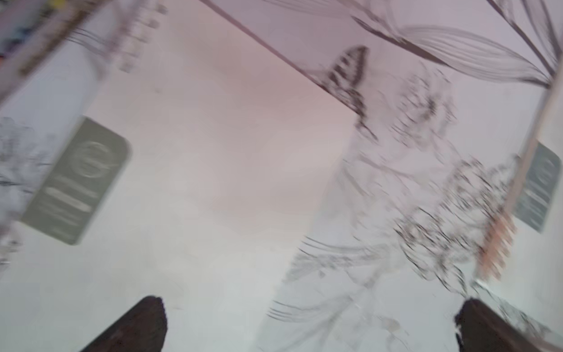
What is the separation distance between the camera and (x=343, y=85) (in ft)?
0.693

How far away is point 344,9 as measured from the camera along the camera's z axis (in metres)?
0.207

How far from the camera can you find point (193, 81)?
189mm

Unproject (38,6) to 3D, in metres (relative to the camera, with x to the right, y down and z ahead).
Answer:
(-0.149, -0.099, 0.195)

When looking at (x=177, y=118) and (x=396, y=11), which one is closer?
(x=177, y=118)

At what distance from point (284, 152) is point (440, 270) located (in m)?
0.154

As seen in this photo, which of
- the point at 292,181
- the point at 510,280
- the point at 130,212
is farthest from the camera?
the point at 510,280

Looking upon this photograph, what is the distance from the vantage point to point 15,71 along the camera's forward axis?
0.192m

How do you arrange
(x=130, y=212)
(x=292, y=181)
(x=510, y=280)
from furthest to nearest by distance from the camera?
(x=510, y=280) → (x=292, y=181) → (x=130, y=212)

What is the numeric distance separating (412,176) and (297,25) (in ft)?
0.447

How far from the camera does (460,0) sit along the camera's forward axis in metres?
0.225

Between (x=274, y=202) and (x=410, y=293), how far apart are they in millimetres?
127

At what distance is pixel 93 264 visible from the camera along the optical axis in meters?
0.185

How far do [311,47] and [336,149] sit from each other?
7.0 cm

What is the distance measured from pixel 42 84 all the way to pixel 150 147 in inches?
2.56

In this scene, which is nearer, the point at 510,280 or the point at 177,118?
the point at 177,118

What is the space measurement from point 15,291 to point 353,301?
0.196 metres

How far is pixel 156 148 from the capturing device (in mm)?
186

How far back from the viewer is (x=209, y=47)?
19.1 centimetres

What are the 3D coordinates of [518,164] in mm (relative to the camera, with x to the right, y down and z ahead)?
(209, -9, 246)

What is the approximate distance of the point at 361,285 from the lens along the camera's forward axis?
0.224 metres

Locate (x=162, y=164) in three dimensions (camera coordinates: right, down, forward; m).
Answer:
(-0.069, -0.007, 0.188)

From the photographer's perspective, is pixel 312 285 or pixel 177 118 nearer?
pixel 177 118
